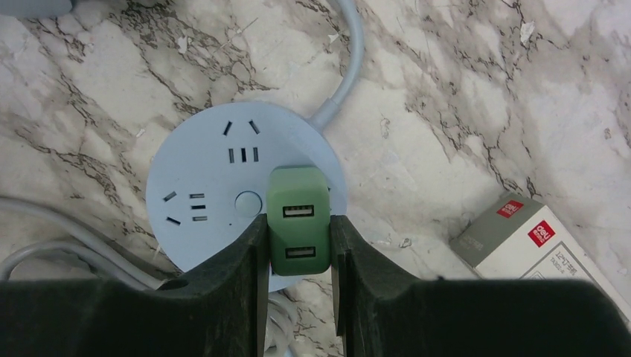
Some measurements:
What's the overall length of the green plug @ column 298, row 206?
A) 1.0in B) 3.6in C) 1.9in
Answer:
C) 1.9in
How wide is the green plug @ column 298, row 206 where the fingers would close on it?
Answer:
1.0in
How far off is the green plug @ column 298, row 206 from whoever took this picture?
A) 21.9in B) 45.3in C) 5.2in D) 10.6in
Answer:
C) 5.2in
